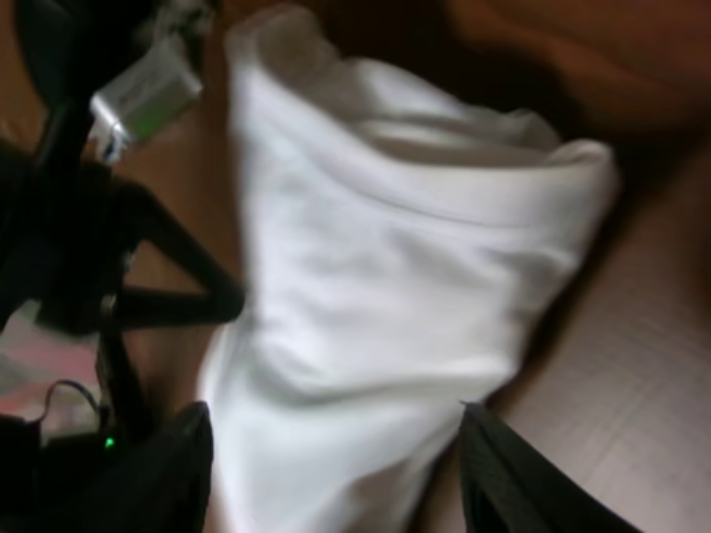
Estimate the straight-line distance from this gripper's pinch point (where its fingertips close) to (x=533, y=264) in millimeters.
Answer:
81

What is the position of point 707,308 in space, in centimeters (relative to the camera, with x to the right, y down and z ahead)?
(8.3, 1.0, 11.7)

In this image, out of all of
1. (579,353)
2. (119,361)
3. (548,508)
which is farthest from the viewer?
(119,361)

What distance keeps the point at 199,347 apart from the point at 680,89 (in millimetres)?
343

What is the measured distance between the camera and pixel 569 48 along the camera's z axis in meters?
0.146

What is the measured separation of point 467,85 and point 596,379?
0.357 feet

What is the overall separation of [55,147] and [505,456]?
200 millimetres

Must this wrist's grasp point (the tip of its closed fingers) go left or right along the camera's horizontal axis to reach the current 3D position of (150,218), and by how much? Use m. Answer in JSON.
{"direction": "left", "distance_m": 0.084}

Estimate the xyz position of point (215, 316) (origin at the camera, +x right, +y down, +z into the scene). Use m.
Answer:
(-0.068, 0.024, 0.230)

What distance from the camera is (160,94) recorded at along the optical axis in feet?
0.623

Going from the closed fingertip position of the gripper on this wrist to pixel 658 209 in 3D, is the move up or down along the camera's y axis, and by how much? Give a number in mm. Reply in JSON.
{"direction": "up", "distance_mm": 49}

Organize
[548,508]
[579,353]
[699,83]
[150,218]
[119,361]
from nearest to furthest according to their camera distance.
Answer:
[548,508]
[699,83]
[579,353]
[150,218]
[119,361]

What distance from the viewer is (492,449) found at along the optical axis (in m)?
0.077

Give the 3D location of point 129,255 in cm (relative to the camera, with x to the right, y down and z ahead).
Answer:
(-9.8, -0.5, 20.5)

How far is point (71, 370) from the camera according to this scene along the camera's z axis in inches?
39.94

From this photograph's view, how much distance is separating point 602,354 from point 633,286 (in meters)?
0.021

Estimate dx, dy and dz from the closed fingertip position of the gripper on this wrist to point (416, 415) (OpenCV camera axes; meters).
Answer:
(0.025, 0.017, 0.074)

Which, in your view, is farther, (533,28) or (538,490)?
(533,28)

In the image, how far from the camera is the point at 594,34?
140mm

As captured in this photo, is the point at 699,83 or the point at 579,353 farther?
the point at 579,353

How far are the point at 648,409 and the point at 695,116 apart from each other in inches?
2.92

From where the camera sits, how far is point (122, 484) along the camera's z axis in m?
0.061

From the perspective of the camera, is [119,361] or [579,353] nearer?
[579,353]

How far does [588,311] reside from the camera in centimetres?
13.9

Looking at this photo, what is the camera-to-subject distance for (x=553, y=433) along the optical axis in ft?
0.477

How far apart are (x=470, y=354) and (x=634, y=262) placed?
5.5cm

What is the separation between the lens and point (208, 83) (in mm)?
388
